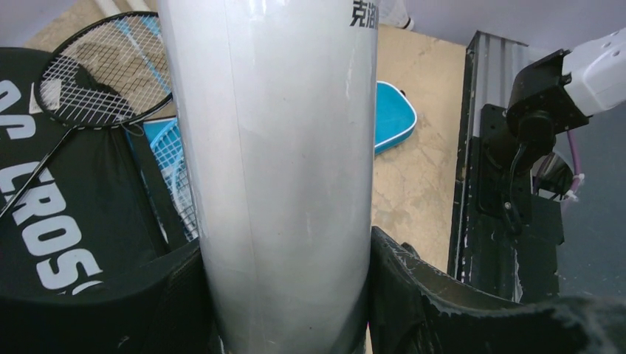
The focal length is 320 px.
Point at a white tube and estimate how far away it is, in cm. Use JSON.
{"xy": [272, 58], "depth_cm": 6.8}
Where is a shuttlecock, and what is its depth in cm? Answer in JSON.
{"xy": [394, 18], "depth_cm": 60.7}
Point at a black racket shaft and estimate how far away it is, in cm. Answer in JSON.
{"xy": [72, 129], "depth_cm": 39.2}
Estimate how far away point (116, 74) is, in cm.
44.5
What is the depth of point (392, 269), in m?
0.100
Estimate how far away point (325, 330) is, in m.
0.096
